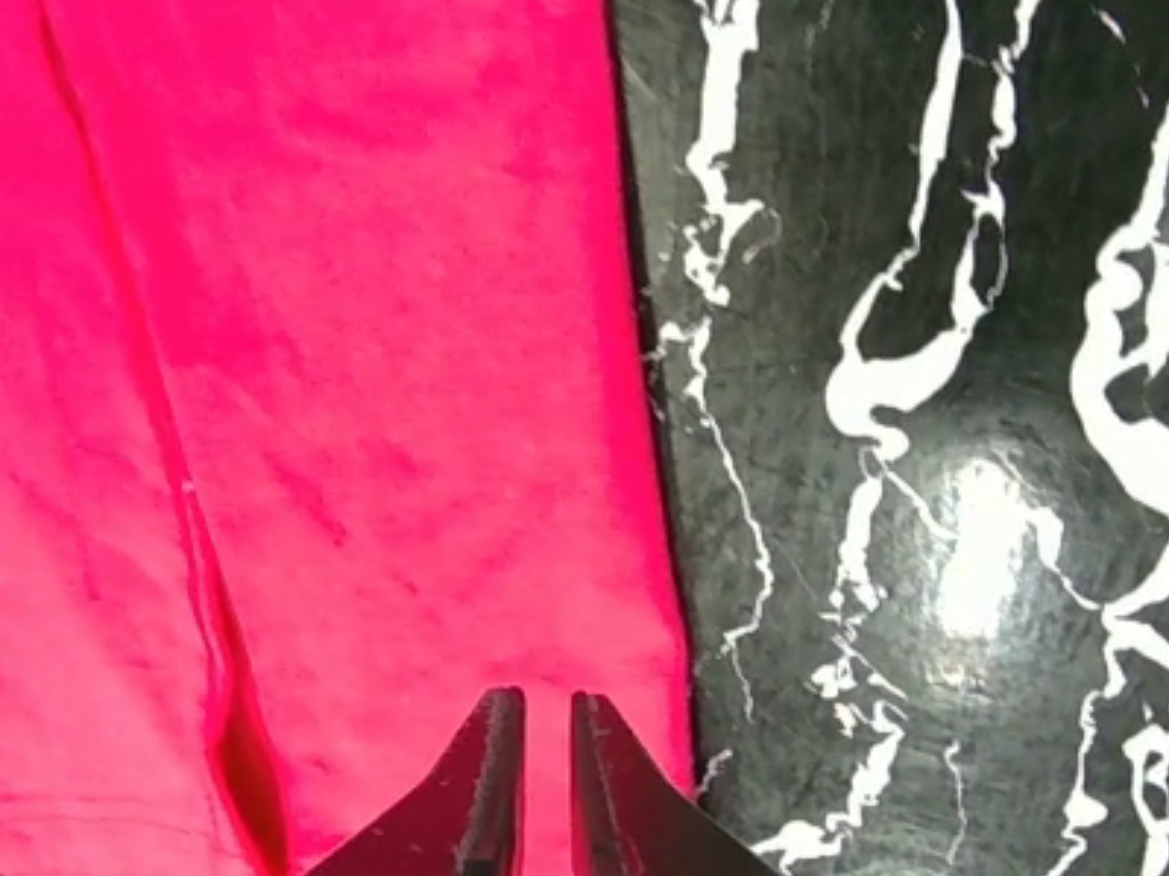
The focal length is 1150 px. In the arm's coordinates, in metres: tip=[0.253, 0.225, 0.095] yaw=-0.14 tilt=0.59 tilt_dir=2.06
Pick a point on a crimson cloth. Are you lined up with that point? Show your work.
Crimson cloth: pixel (171, 194)
Where the gripper would land: (708, 506)
Gap right in the image: about -0.110 m
Gap up in the image: about 0.055 m
Image right, in the arm's axes = (cos(yaw), sin(yaw)) = (cos(-0.14), sin(-0.14)) = (0.990, -0.140)
Image up, in the arm's axes = (-sin(yaw), cos(yaw)) = (0.140, 0.990)
Move = gap right * image right + gap up * image up = -0.110 * (0.990, -0.140) + 0.055 * (0.140, 0.990) = (-0.101, 0.070) m
Goal = tip + move = (0.253, 0.225) + (-0.101, 0.070) = (0.152, 0.295) m
Distance to move = sqrt((-0.101)^2 + 0.070^2) = 0.123 m
Lined up (within 0.02 m)? 0.123 >= 0.02, so no
